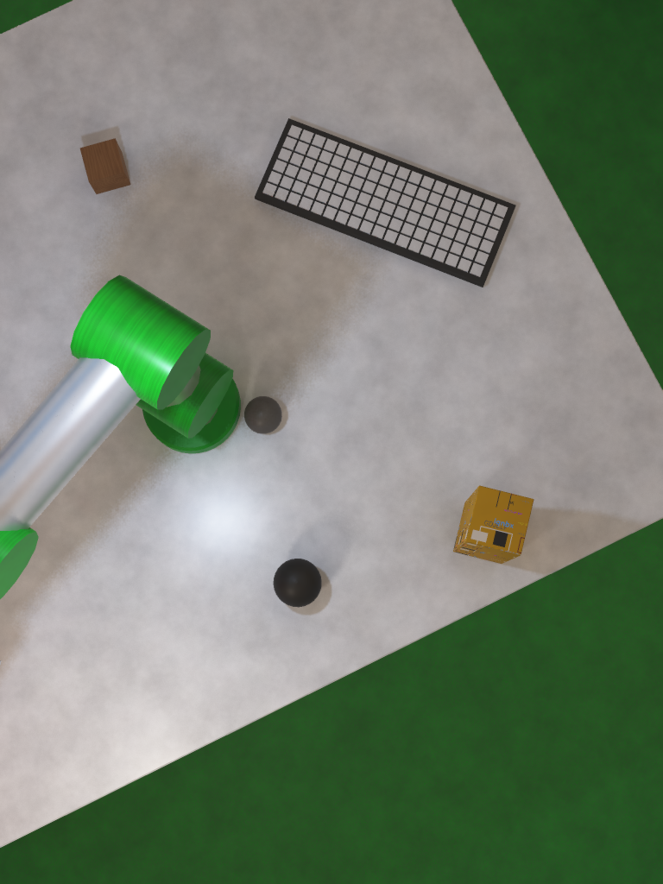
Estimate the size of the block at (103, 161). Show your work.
Real size ≈ 6.8 cm
Edge pixels: (98, 142), (111, 189)
Size in pixels = √((111 - 98)² + (189 - 142)²) = 49 px
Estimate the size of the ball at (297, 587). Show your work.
Real size ≈ 6.4 cm
Edge pixels: (297, 558), (297, 606)
Size in pixels = 606 - 558 = 48 px
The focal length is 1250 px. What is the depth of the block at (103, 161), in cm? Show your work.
Distance from the camera = focal length · real size / size in pixels = 1250 · 6.8 / 49 = 173.5 cm
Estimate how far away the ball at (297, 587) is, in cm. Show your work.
Distance from the camera = focal length · real size / size in pixels = 1250 · 6.4 / 48 = 166.7 cm
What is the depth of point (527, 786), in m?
2.543
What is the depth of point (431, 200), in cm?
180.9
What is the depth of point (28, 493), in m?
1.356
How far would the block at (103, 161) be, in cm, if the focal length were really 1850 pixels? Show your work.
Distance from the camera = focal length · real size / size in pixels = 1850 · 6.8 / 49 = 256.7 cm
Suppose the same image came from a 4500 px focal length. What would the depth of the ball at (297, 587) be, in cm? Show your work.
Distance from the camera = focal length · real size / size in pixels = 4500 · 6.4 / 48 = 600.0 cm
